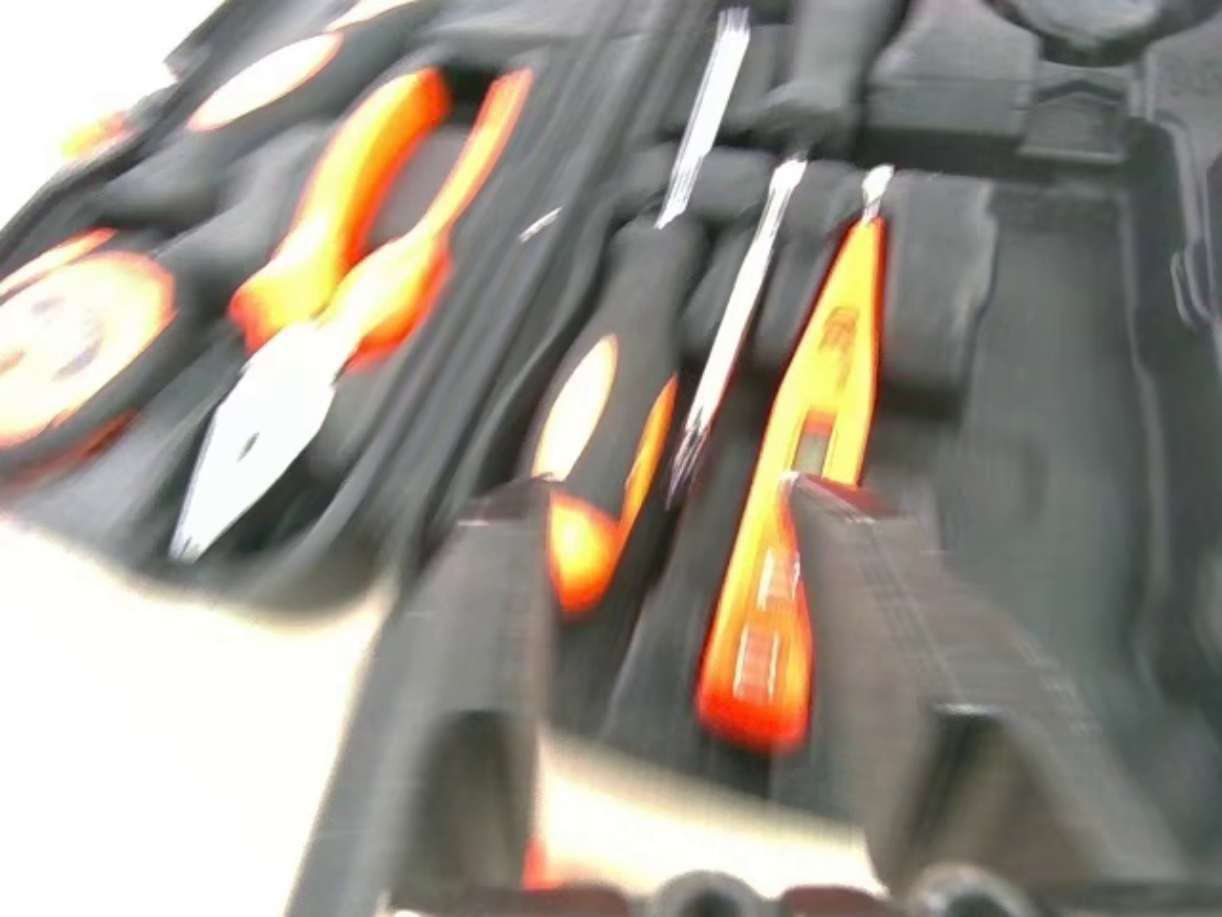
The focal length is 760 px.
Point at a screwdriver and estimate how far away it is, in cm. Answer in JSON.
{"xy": [757, 669], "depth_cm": 10.6}
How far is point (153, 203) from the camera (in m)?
0.190
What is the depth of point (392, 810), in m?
0.083
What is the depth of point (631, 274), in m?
0.153
